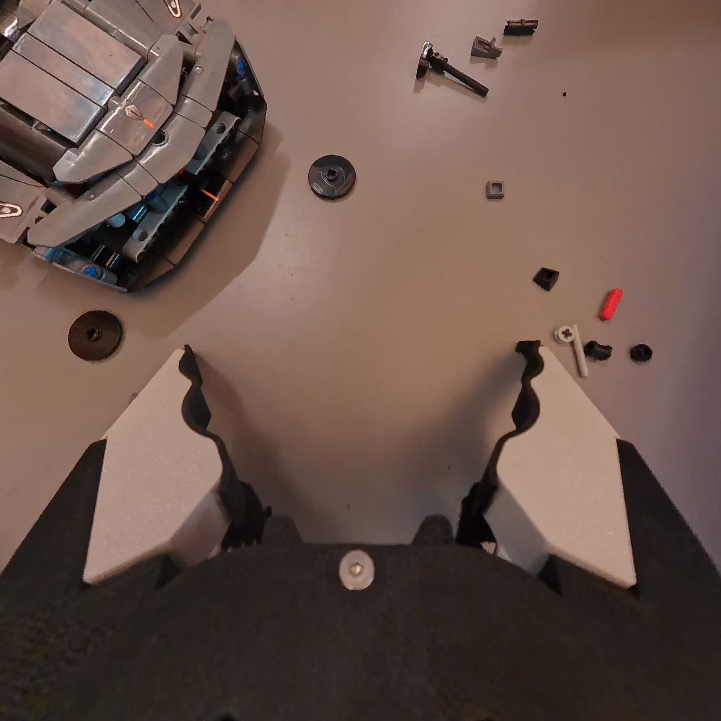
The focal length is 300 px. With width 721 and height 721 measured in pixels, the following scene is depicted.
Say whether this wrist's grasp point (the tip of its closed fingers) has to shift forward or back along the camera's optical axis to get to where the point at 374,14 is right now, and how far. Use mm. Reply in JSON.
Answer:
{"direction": "forward", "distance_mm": 18}

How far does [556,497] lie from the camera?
65 mm

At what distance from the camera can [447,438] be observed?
13.4cm

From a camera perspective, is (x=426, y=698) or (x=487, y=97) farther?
(x=487, y=97)

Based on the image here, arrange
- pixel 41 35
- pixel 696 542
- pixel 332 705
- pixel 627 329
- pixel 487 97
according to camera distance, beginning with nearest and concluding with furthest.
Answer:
1. pixel 332 705
2. pixel 696 542
3. pixel 41 35
4. pixel 627 329
5. pixel 487 97

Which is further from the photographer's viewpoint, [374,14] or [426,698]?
[374,14]

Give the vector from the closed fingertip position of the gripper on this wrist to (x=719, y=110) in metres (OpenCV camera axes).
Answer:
(0.186, -0.115, 0.005)

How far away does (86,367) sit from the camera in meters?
0.141

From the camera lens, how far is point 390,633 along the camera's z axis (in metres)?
0.043

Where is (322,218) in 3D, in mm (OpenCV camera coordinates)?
(-19, -72, 152)

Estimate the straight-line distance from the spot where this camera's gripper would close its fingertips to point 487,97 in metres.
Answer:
0.143

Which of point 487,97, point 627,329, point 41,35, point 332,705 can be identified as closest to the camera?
point 332,705

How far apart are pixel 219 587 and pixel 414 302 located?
12.5cm

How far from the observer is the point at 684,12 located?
0.549 feet

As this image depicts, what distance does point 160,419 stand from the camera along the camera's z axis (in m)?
0.083

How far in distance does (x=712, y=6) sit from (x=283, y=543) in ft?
1.082

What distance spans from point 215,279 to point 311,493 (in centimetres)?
11.0

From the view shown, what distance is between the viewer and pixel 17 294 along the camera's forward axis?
0.483 feet

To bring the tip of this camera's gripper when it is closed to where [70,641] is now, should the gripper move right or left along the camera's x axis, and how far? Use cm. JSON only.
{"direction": "left", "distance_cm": 4.3}

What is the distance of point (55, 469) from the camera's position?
13.4 centimetres

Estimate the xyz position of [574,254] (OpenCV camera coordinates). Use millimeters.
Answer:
(104, -52, 147)

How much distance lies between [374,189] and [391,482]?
0.142 meters

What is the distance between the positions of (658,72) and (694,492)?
213 mm

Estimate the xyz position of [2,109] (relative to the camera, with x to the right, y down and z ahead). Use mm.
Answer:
(-119, -84, 101)

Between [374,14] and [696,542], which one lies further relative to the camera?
[374,14]

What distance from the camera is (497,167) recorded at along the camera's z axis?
155mm

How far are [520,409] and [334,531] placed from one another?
9.0cm
